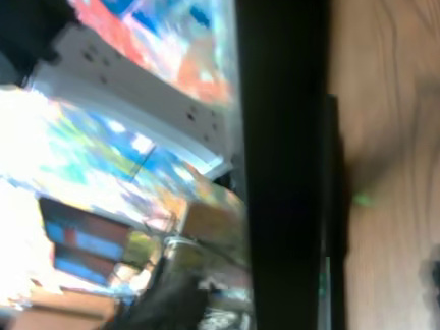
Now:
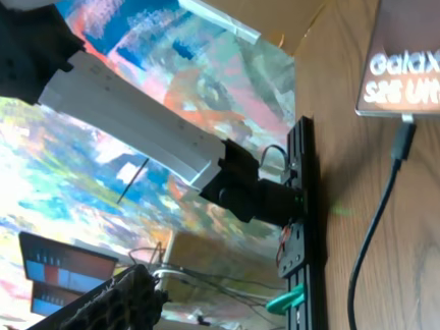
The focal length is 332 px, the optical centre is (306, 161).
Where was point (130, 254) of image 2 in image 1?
[146, 222]
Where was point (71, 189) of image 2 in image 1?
[89, 157]
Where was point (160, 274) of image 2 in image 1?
[174, 244]
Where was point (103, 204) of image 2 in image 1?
[119, 172]
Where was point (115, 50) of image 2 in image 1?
[131, 15]
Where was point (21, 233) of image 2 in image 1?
[42, 198]
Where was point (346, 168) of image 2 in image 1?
[374, 155]
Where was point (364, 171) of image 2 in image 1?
[394, 161]
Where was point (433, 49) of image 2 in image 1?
moved
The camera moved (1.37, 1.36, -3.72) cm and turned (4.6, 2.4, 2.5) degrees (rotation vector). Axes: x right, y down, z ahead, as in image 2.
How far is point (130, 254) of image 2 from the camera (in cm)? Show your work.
Same point in image 1: (146, 222)
Lens distortion: small
With the camera's turn undone = (146, 222) rotated by (-4.6, -2.4, -2.5) degrees = (129, 259)
Parallax in y = 259 − 254 = 5 px, too small to triangulate
Depth by eye ≈ 172.2 cm
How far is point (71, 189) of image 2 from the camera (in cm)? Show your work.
Same point in image 1: (89, 157)
Lens distortion: small
With the camera's turn undone = (89, 157) rotated by (-4.6, -2.4, -2.5) degrees = (68, 194)
Parallax in y = 194 − 189 = 5 px, too small to triangulate
Depth by eye ≈ 139.5 cm
